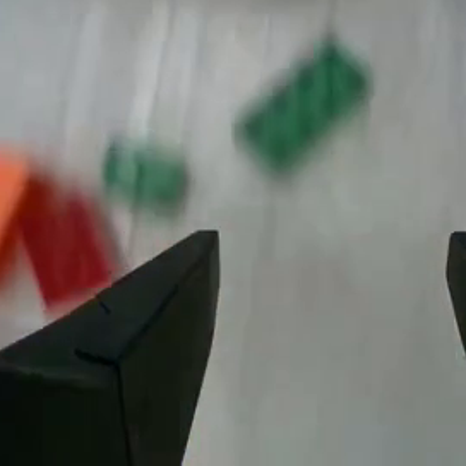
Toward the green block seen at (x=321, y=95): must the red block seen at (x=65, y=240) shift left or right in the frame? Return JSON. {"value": "right"}
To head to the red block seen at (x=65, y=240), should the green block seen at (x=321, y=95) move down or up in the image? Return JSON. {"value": "down"}
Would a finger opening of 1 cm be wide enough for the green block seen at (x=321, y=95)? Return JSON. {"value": false}
